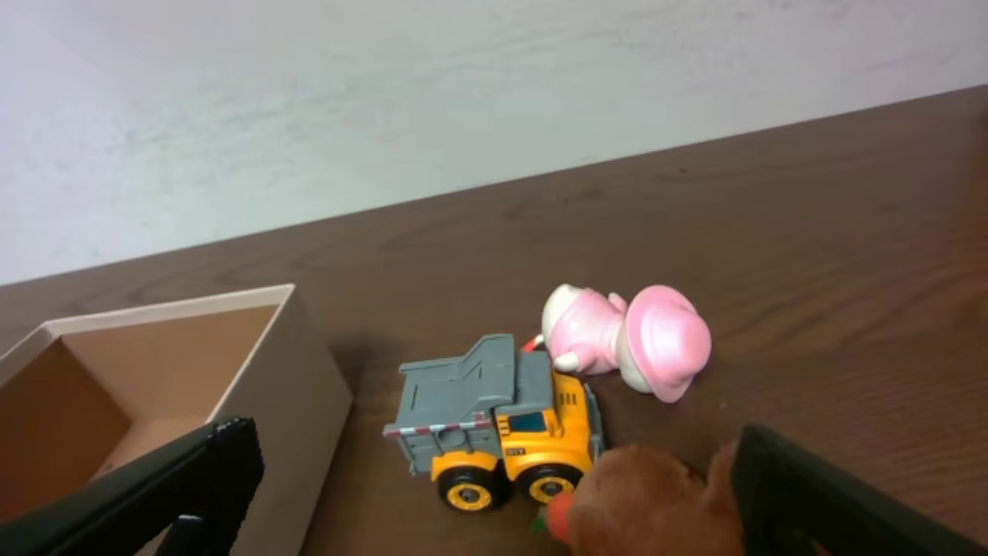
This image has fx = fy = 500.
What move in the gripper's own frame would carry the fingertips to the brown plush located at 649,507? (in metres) 0.056 right, 0.076 down, 0.055 forward
